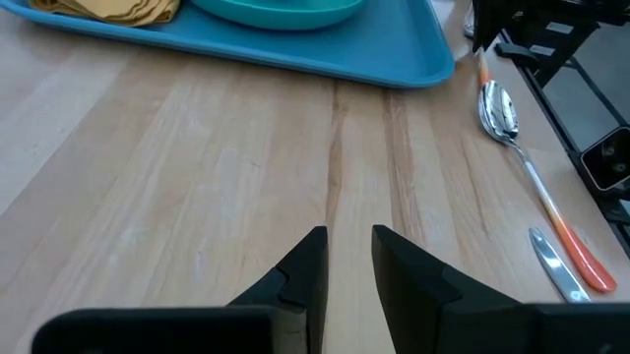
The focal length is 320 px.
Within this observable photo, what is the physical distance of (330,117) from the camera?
28.3 centimetres

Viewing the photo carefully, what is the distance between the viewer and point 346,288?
0.19 meters

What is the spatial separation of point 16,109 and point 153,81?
0.10 m

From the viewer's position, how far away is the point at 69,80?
0.852ft

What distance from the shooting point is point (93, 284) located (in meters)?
0.17

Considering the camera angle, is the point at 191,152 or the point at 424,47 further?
the point at 424,47

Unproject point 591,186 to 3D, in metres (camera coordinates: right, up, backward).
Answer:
(0.240, -0.005, -0.277)

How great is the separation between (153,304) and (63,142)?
0.462ft

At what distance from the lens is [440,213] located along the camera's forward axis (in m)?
0.24

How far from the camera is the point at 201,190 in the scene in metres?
0.22

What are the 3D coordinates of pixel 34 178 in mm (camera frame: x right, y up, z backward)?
(-180, 2, -201)

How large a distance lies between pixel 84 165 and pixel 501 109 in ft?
1.15

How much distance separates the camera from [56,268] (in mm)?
171

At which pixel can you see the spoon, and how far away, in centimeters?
(497,102), 30.4 centimeters

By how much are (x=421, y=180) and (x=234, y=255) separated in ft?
0.51

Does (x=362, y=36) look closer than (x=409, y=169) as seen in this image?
No

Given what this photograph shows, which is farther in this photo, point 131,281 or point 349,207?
point 349,207

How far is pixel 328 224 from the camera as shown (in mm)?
215
